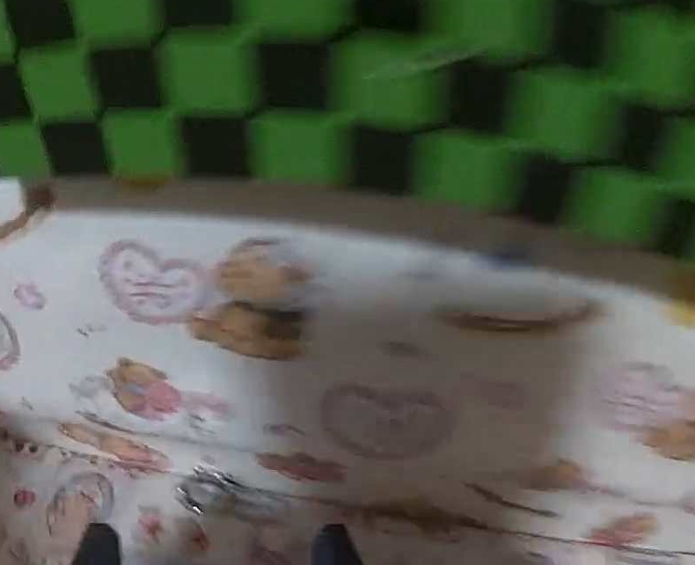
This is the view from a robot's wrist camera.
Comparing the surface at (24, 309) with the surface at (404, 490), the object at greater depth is the surface at (404, 490).
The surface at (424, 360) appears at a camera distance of 5.2in.
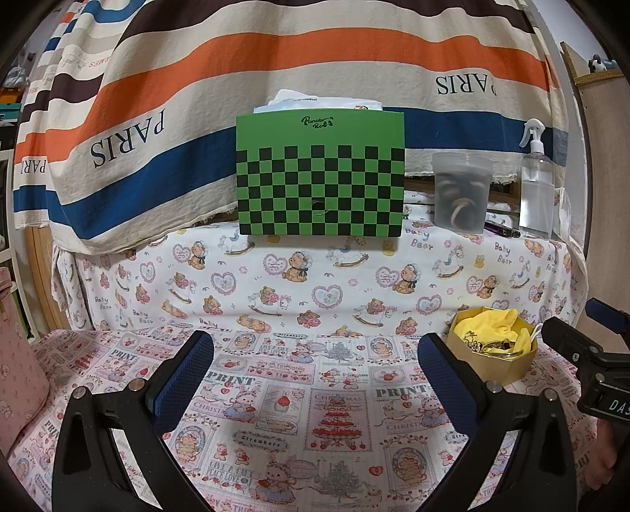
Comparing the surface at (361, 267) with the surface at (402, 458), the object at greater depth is the surface at (361, 267).
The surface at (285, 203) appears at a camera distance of 9.4in.
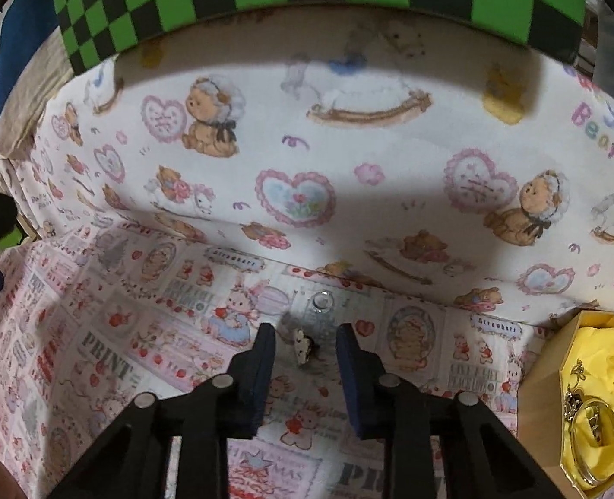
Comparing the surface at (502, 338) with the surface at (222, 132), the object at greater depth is the surface at (502, 338).
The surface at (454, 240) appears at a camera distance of 3.9in.
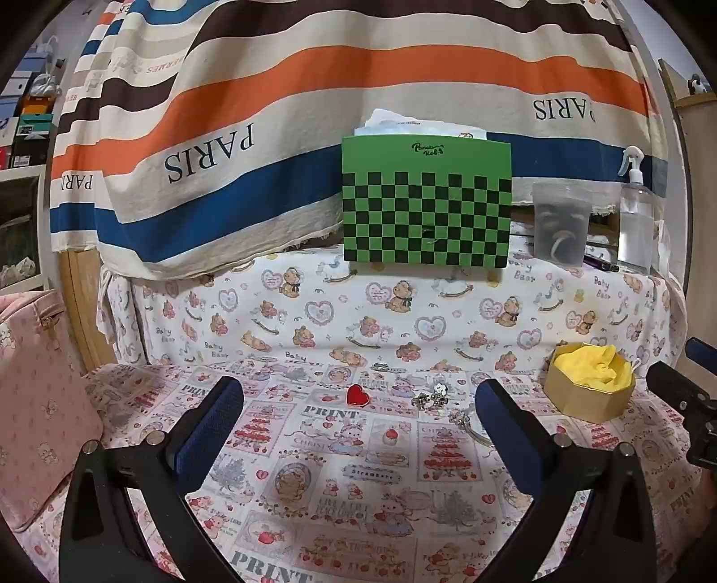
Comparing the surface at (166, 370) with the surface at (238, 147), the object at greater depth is the surface at (166, 370).
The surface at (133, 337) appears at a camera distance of 15.5in.
